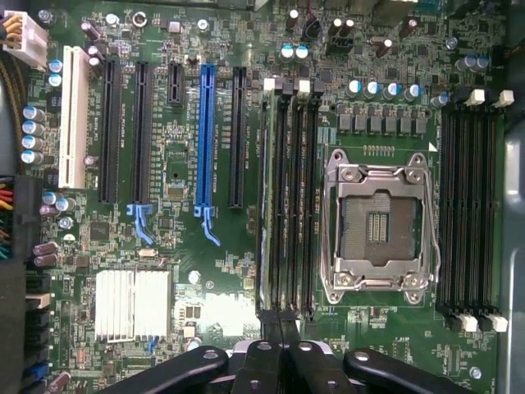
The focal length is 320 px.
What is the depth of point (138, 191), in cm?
20.8
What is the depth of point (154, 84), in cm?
21.2
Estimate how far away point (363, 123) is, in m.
0.214
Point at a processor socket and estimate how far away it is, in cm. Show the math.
Location: (378, 244)
Endpoints: (379, 289), (381, 165)
Span in pixels = √((381 − 379)² + (289 − 165)²) = 124 px
Real span ≈ 8.3 cm
Distance from the camera = focal length × real span / span in pixels = 320 × 8.3 / 124 = 21.4 cm
